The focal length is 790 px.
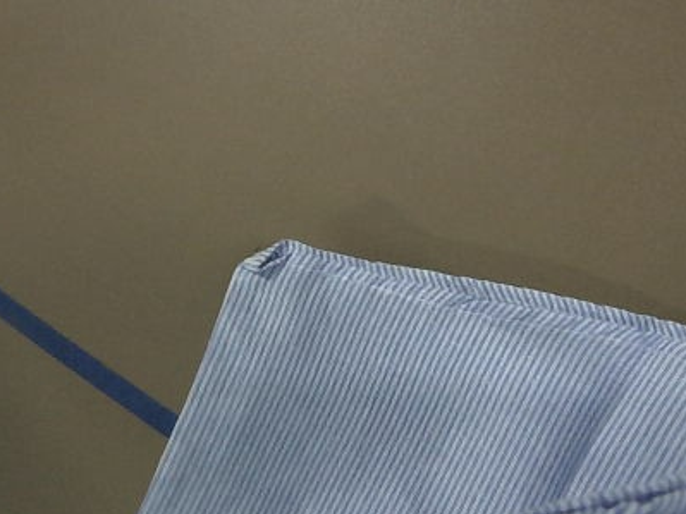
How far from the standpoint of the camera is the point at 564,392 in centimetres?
27.6

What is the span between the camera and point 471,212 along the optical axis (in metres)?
0.287

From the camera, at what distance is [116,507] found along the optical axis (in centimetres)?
32.9

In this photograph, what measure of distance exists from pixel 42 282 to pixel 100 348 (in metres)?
0.039

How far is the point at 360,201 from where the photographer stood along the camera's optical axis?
0.300 m

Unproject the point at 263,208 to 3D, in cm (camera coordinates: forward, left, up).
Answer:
(31.2, 3.1, 1.9)

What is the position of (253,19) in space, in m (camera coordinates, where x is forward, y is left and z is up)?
(0.316, 0.036, 0.095)

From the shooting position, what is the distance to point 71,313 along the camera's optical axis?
33.8 centimetres

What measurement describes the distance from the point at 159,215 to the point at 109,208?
2.4cm

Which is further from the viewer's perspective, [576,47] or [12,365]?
[12,365]

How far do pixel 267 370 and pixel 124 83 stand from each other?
5.29 inches

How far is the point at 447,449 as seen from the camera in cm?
28.7

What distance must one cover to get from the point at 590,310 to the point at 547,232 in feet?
0.100

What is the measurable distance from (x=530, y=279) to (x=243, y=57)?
0.469 feet

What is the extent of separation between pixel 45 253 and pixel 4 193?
34 mm

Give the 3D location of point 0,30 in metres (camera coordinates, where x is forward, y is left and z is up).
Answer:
(0.351, 0.151, 0.100)

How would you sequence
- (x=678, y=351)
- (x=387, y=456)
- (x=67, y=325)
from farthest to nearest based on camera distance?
(x=67, y=325)
(x=387, y=456)
(x=678, y=351)

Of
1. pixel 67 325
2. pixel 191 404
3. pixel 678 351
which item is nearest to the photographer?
pixel 678 351

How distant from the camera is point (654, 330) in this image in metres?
0.266

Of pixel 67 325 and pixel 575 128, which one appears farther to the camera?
pixel 67 325

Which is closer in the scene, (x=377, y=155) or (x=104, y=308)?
(x=377, y=155)

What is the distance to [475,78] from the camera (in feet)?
0.943

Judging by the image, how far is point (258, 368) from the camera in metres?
0.307
